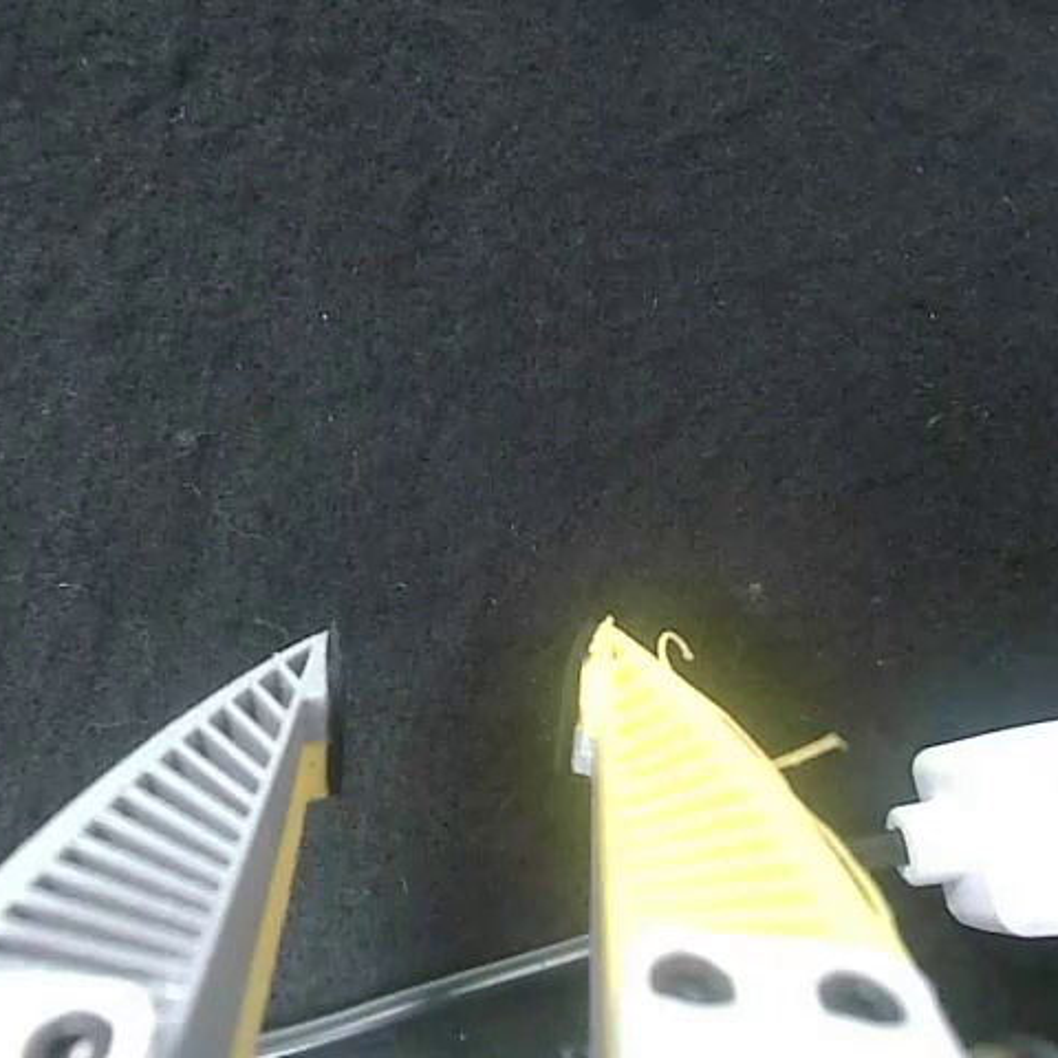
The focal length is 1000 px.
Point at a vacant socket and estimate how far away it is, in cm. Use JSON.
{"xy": [1054, 812], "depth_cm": 14.4}
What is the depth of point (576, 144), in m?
0.20
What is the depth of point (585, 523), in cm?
17.6
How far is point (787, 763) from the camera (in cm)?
16.4
